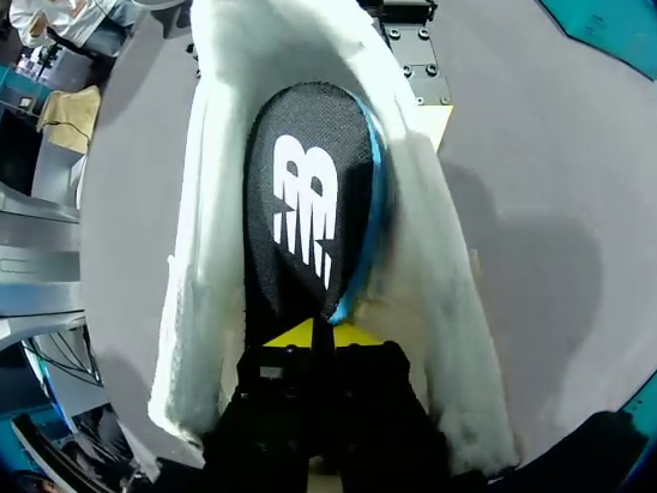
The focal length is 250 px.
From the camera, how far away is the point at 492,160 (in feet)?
0.414

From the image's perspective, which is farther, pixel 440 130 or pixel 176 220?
pixel 176 220

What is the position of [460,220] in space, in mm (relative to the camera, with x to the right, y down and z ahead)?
(76, -14, 131)

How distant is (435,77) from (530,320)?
15.0 cm

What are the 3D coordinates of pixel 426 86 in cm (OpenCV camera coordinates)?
(4.0, -6.4, 8.3)

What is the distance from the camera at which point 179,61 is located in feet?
0.598

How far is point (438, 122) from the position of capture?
0.087 m

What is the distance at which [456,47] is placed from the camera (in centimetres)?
12.8

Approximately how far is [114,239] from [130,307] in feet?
0.235

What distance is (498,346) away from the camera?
12.4 centimetres

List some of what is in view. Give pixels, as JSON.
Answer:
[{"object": "black insole", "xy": [307, 192]}]

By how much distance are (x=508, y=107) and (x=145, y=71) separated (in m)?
0.381

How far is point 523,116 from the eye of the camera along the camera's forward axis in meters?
0.119

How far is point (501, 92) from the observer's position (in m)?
0.122

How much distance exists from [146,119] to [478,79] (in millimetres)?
300

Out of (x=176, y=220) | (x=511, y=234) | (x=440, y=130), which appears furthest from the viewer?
(x=176, y=220)

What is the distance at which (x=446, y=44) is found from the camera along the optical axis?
0.426 feet

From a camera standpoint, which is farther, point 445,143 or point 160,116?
point 160,116
